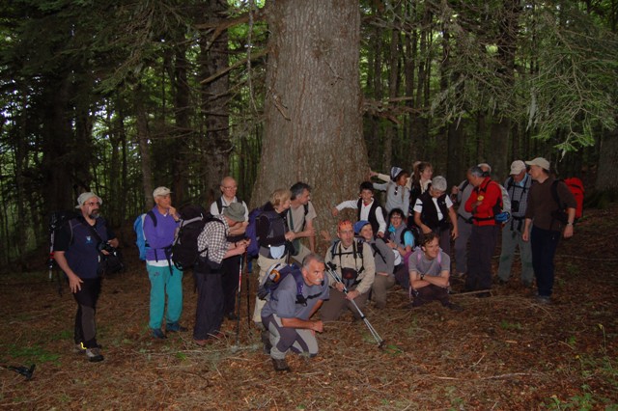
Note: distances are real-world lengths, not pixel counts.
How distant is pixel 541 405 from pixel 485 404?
1.59ft

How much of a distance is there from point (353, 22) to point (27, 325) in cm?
743

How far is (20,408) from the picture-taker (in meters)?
4.46

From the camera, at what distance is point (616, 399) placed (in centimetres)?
397

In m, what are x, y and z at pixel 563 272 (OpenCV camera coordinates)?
(4.87, 1.28, 8.26)

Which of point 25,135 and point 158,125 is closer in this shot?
point 158,125

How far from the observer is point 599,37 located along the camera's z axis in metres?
5.83

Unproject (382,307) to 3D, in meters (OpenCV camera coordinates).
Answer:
(1.16, 1.60, 6.79)

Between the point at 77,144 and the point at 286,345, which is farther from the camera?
the point at 77,144

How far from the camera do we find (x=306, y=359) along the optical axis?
5.18m

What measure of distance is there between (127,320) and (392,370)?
4442mm

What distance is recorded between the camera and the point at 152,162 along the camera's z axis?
18047 mm

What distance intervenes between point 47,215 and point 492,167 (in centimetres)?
1619

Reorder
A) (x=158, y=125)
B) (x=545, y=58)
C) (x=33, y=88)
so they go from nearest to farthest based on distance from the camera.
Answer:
(x=545, y=58) → (x=158, y=125) → (x=33, y=88)

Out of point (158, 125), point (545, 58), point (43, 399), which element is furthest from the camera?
point (158, 125)

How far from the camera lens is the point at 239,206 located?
5.69 metres

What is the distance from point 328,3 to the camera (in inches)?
269

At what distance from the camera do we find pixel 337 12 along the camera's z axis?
6.90m

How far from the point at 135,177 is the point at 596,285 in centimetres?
1713

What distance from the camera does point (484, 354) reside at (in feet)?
16.4

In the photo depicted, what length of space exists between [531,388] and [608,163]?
11.7 m

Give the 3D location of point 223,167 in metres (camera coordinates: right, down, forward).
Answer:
(-2.18, -0.97, 11.03)

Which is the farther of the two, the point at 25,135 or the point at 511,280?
the point at 25,135
